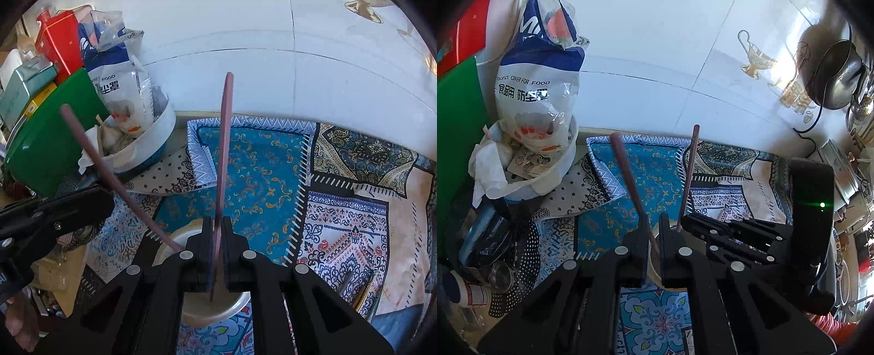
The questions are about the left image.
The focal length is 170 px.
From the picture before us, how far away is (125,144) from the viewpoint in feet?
0.910

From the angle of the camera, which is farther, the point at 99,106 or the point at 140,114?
the point at 99,106

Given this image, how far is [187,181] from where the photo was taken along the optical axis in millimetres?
292

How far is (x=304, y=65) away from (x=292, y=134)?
124 millimetres

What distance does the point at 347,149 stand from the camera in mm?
224

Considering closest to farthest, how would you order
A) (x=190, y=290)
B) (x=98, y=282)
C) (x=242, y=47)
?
1. (x=190, y=290)
2. (x=242, y=47)
3. (x=98, y=282)

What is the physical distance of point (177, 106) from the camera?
33.4 cm

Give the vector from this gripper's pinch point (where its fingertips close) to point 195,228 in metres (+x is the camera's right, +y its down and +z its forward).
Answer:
(-0.017, 0.006, 0.017)

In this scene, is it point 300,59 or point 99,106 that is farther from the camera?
point 99,106

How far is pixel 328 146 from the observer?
0.242 meters

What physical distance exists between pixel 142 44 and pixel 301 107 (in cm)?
30.5

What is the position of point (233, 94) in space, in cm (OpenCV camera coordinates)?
(3.4, -14.8, 26.3)

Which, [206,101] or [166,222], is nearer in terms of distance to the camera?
[166,222]

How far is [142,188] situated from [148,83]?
6.73 inches

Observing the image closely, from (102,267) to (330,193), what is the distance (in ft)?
1.368

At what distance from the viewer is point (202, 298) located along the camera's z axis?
0.400 ft

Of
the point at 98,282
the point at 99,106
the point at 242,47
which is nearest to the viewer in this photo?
the point at 242,47

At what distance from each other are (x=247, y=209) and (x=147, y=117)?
0.204 meters

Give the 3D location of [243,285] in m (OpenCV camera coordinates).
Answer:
(0.014, 0.048, 0.065)

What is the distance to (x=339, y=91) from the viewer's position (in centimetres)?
16.8

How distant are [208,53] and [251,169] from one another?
205 mm

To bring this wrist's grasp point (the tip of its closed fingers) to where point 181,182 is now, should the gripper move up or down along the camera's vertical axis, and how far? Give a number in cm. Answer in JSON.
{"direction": "up", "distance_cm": 3.3}

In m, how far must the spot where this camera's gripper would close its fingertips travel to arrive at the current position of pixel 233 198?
0.131

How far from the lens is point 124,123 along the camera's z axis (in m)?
0.228

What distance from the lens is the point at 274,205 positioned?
0.235m

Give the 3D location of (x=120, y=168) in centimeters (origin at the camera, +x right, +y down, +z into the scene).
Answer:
(-14.7, -1.9, 23.8)

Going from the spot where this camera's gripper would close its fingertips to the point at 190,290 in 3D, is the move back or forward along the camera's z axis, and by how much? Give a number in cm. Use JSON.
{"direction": "back", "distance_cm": 6.4}
